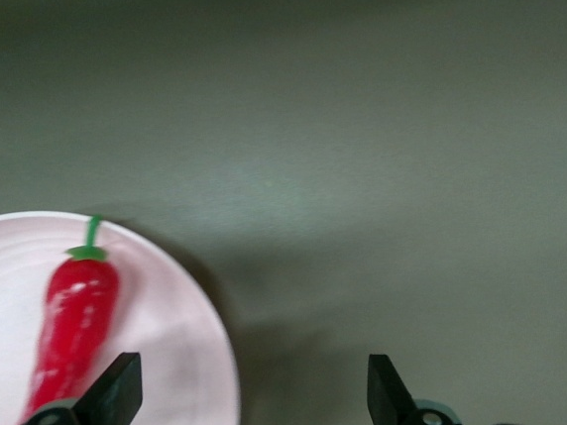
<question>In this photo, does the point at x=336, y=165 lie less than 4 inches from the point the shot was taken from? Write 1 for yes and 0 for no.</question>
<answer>0</answer>
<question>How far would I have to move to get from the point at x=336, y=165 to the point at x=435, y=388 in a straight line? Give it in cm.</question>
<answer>14.6</answer>
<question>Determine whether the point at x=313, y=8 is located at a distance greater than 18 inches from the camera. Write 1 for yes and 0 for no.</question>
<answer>0</answer>
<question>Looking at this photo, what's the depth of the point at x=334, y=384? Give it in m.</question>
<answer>0.223</answer>
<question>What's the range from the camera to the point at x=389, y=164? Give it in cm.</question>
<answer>23.4</answer>
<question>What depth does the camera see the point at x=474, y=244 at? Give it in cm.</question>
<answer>23.6</answer>
